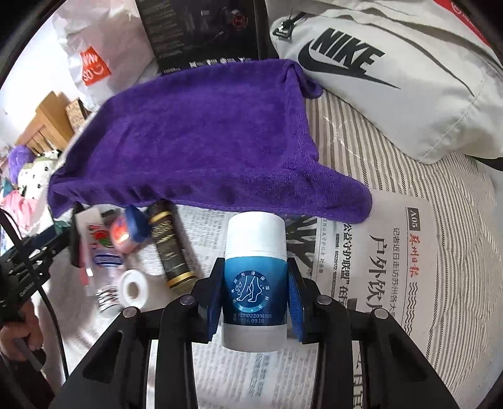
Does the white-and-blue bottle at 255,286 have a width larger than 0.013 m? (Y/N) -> Y
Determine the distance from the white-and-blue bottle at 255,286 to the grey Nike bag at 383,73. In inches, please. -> Looks like 8.6 in.
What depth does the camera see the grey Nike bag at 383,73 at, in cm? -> 12.1 cm from the camera.
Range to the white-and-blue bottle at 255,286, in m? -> Maybe 0.088 m.
